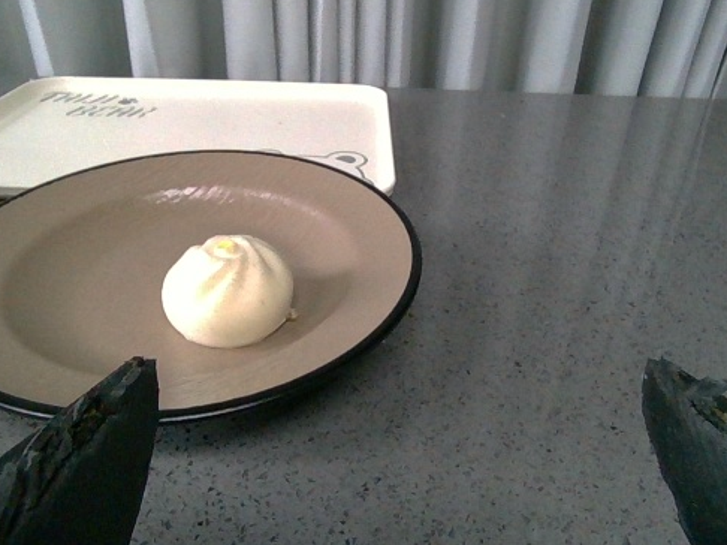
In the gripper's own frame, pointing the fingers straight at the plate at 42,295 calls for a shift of 15 centimetres left and 10 centimetres down.
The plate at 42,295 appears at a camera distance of 29 centimetres.
